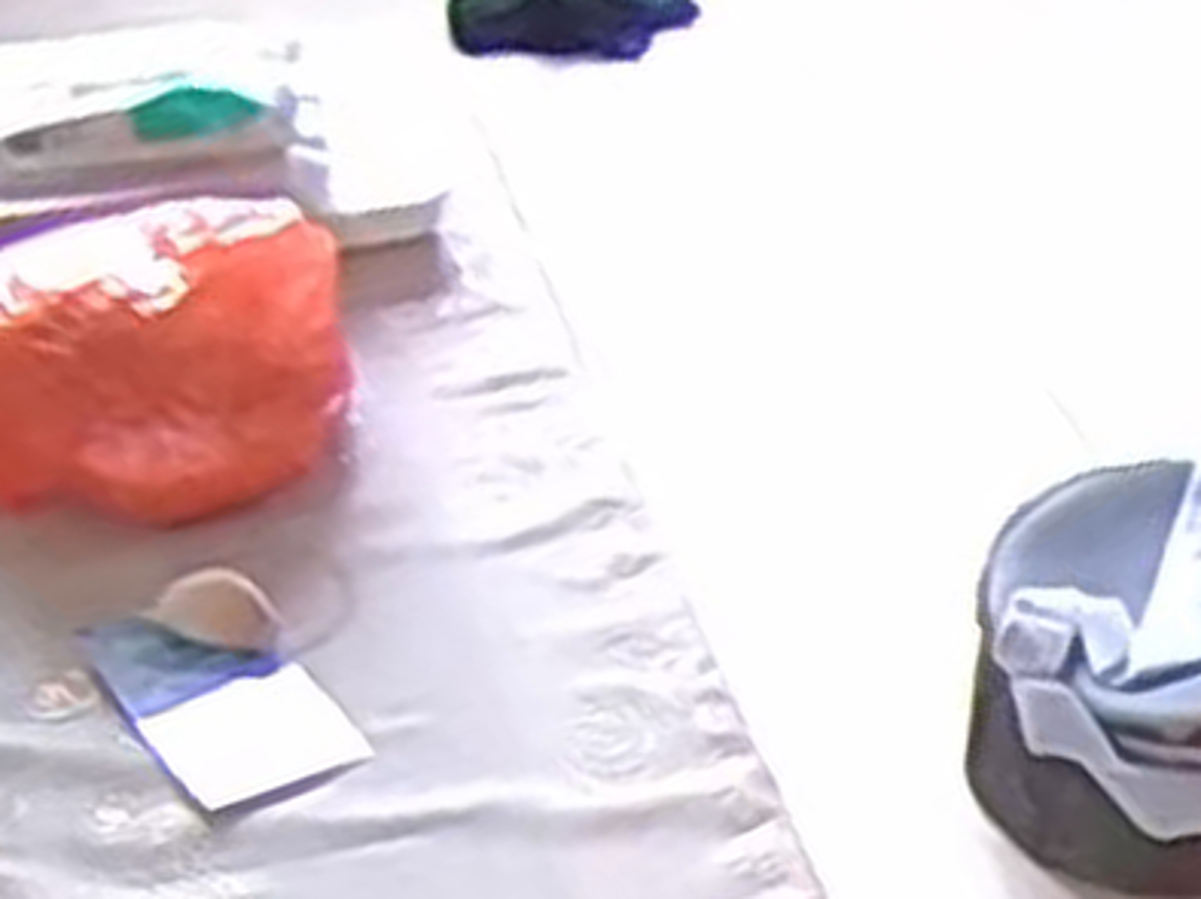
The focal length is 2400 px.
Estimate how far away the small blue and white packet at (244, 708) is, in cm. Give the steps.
Edges: (170, 581), (314, 785)
True span ≈ 7.1 cm
Span in the image = √((314 − 170)² + (785 − 581)²) = 250 px
Distance = focal length × true span / span in the image = 2400 × 7.1 / 250 = 68.2 cm
